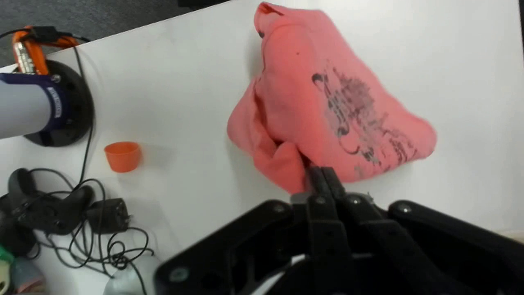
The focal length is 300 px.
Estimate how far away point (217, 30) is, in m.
0.51
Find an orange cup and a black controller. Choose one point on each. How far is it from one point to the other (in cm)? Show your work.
Orange cup: pixel (123, 152), depth ≈ 54.8 cm
Black controller: pixel (48, 213), depth ≈ 55.7 cm
Difference in the image plane ≈ 18.3 cm
Depth difference = 55.7 − 54.8 = 0.9 cm
Distance = √(difference in the image plane² + depth difference²) = √(18.3² + 0.9²) = 18.3 cm
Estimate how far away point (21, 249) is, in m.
0.60
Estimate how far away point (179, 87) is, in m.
0.53
